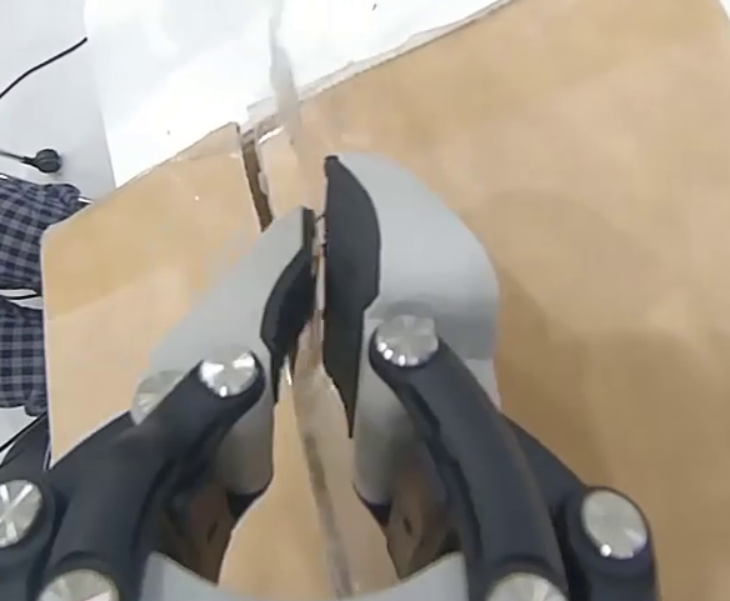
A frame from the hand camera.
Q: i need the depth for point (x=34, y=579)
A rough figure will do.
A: About 0.07 m from the camera.
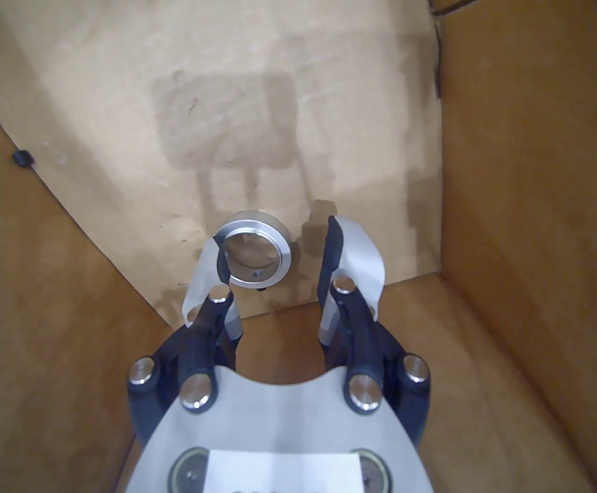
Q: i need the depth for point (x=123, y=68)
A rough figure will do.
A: About 0.09 m from the camera.
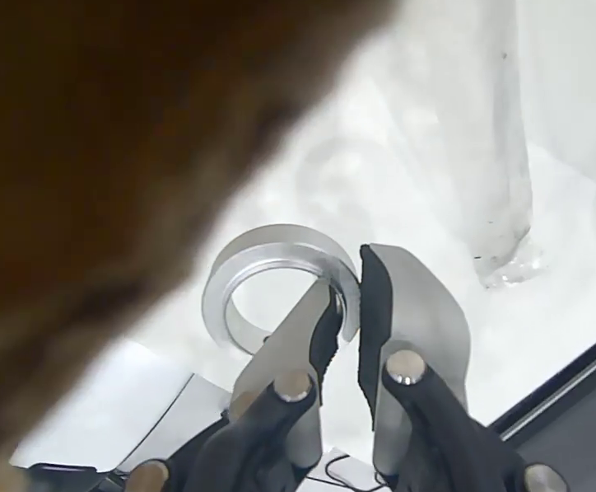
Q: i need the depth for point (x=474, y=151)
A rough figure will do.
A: About 0.19 m from the camera.
